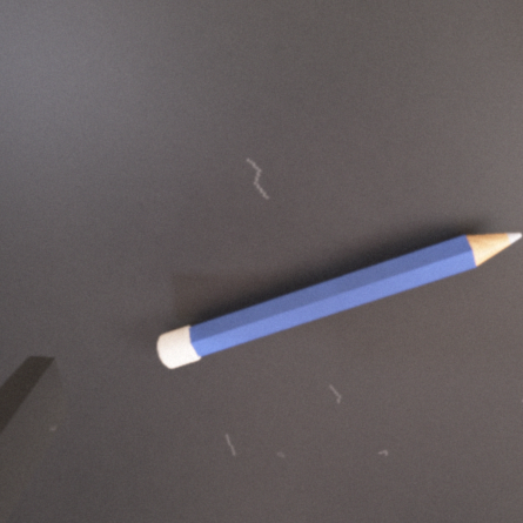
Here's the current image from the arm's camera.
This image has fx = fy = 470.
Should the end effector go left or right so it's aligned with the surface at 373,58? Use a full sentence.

In the photo, the surface at 373,58 is found to the right of the gripper.

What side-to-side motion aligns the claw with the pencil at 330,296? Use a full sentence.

The side offset from the fingertips to the pencil at 330,296 works out to 0.4 cm right.

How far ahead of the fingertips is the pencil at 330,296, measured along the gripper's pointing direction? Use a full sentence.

Only counting the approach direction, the pencil at 330,296 is forward of the fingertip plane by 3.0 cm.

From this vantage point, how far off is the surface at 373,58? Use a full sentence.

The camera depth at the surface at 373,58 is 10.5 cm.

